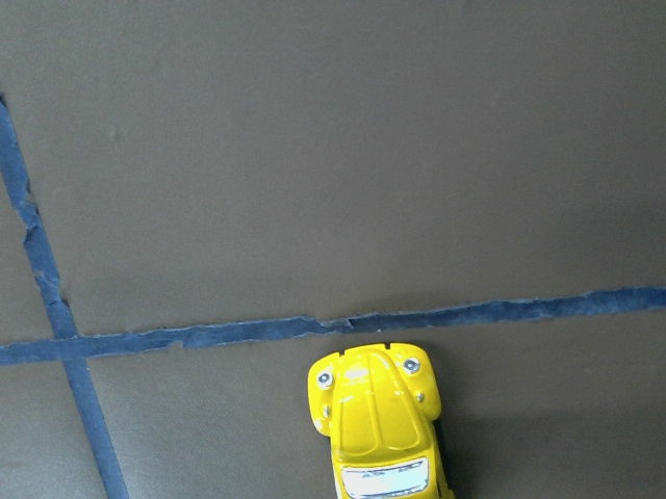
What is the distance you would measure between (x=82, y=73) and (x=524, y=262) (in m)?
0.170

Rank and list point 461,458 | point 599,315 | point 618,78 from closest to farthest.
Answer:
point 618,78 → point 599,315 → point 461,458

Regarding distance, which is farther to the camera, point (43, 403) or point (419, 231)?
point (43, 403)

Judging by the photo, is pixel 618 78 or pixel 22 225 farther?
pixel 22 225

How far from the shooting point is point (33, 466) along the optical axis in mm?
217

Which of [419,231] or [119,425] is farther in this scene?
[119,425]

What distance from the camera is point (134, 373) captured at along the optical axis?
0.200 meters

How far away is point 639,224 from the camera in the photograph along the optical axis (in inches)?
6.73

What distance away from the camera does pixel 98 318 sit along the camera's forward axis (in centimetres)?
19.3

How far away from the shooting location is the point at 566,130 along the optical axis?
0.163 m

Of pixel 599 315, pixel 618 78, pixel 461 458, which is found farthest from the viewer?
pixel 461 458

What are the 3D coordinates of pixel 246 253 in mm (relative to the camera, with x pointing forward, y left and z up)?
(182, 33, 0)

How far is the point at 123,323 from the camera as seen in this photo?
0.193 meters

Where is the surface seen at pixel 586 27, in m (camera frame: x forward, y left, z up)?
(0.154, -0.081, 0.072)

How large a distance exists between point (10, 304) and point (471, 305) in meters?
0.182

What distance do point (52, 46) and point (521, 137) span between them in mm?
163

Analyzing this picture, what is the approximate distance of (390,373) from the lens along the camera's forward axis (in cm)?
17.1

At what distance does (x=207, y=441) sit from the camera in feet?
0.681

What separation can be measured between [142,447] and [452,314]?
0.145 m

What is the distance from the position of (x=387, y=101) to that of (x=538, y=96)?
0.164 ft

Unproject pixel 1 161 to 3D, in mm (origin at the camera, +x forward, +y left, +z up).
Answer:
(177, 122, 33)

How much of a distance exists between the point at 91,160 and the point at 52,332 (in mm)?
74

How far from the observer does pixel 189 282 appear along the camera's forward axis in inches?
7.34
